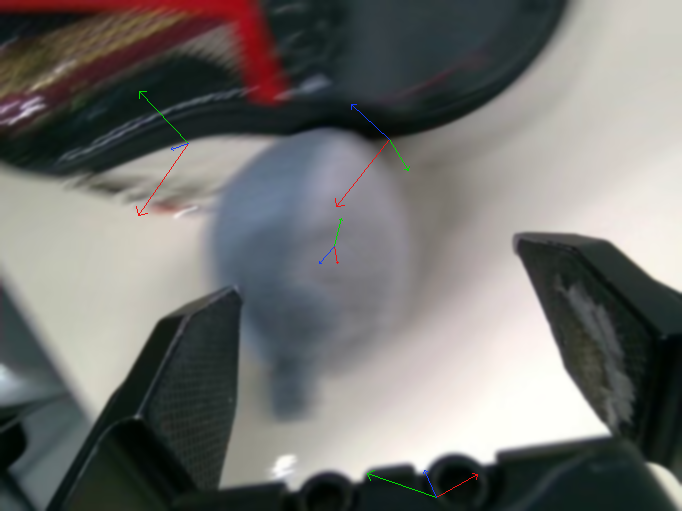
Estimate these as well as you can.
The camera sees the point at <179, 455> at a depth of 6.6 cm.
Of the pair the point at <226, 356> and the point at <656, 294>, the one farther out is the point at <226, 356>.
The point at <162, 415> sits 6.4 cm from the camera.
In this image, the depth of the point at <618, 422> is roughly 7.1 cm.
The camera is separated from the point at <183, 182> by 17.8 cm.
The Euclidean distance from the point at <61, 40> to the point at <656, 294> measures 21.1 cm.
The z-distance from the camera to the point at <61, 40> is 16.7 cm.
